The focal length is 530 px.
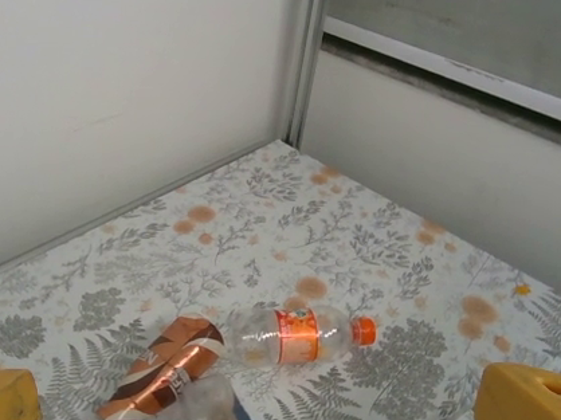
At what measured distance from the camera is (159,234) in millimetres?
730

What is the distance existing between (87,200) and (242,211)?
228 mm

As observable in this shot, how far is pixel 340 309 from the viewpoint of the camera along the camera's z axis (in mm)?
673

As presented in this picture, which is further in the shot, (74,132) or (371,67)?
(371,67)

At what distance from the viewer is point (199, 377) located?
53.1 cm

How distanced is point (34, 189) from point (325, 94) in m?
0.58

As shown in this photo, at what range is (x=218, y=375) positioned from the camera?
0.52 m

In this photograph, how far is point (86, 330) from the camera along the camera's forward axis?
0.58 metres

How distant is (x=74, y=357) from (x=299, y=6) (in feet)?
2.19

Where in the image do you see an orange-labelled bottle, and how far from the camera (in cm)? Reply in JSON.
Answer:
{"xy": [299, 334], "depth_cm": 55.7}

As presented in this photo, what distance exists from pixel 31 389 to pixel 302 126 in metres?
0.94

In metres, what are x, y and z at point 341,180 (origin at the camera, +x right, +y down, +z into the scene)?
(0.102, -0.050, 0.903)

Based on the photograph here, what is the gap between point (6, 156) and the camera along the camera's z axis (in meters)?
0.62

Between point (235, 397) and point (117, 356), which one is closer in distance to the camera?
point (235, 397)

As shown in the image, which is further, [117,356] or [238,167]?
[238,167]

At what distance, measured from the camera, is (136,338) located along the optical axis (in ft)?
1.93

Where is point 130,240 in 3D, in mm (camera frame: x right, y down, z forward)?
(-204, 42, 711)

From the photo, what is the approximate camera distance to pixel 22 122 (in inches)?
24.31
